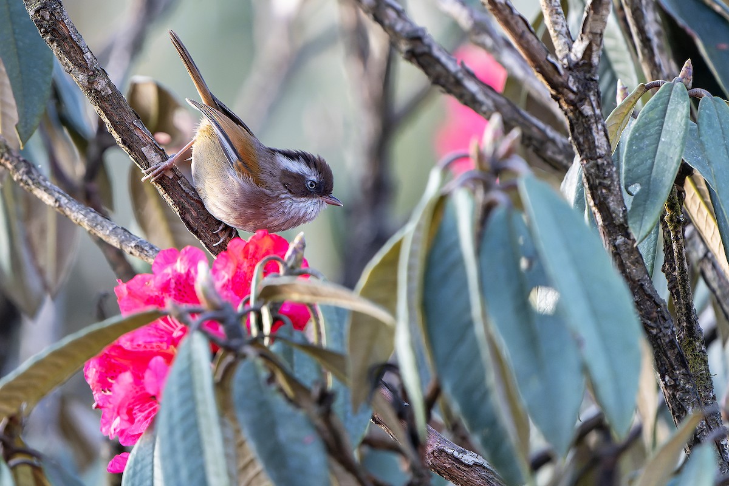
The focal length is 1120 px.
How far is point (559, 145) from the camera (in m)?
0.738
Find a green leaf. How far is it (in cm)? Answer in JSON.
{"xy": [415, 296], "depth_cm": 42.6}
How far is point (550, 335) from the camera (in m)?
0.429
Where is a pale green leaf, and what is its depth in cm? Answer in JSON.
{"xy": [589, 300], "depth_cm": 42.3}
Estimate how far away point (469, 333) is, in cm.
43.1
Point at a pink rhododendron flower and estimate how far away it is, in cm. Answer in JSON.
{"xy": [160, 338], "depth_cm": 50.2}
